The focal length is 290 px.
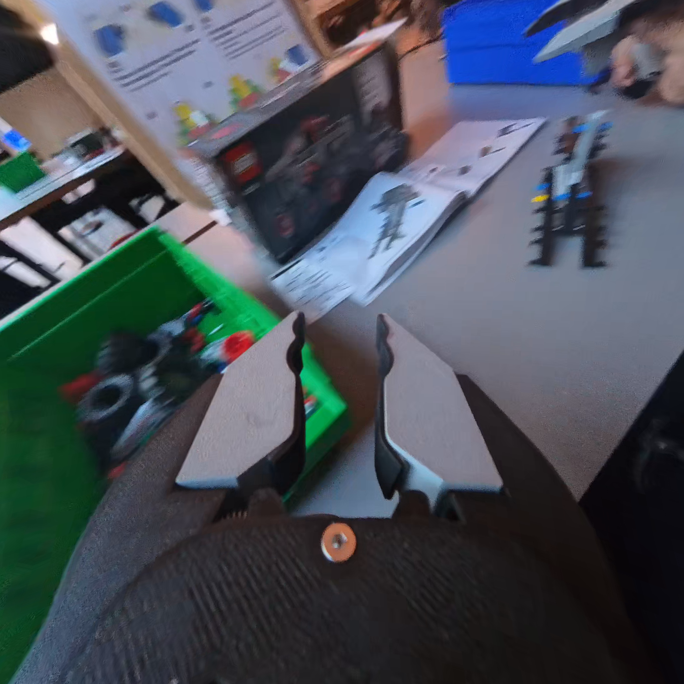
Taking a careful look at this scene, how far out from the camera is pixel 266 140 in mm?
297

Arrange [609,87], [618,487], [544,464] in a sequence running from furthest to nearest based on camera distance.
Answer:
[609,87] > [618,487] > [544,464]

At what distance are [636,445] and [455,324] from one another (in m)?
0.140

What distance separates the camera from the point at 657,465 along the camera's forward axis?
0.570ft

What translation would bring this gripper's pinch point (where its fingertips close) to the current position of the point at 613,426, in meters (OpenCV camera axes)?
(0.174, 0.069, 0.032)

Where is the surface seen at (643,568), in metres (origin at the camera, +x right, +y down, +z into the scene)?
(0.161, 0.121, 0.153)

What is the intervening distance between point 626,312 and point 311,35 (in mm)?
558

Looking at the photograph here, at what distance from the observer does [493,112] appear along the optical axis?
1.510 ft

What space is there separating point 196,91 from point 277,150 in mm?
176

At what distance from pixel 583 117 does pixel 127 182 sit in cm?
185.9

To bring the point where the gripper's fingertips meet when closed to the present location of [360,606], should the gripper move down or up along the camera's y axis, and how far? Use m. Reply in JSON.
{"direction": "down", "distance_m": 0.054}

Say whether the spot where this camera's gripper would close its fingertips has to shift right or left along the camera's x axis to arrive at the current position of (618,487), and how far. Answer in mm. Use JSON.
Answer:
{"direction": "right", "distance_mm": 165}

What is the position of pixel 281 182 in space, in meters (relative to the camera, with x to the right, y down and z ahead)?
(-0.069, -0.182, 0.328)

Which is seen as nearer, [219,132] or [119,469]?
[119,469]

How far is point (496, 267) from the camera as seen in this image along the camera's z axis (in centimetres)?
28.2

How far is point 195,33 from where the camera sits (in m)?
0.362

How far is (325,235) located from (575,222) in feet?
0.915

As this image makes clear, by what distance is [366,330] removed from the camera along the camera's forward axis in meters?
0.283

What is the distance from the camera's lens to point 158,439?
72 millimetres

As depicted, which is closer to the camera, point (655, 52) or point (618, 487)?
point (618, 487)

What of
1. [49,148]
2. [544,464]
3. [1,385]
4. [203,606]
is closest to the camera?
[203,606]

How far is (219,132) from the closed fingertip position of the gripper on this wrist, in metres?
0.295

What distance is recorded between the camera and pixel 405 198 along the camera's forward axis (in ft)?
1.152

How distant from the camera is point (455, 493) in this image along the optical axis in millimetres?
62

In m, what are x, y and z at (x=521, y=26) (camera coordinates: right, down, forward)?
(0.271, -0.478, 0.435)

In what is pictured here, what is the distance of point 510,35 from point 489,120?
0.458ft

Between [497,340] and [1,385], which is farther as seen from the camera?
[1,385]
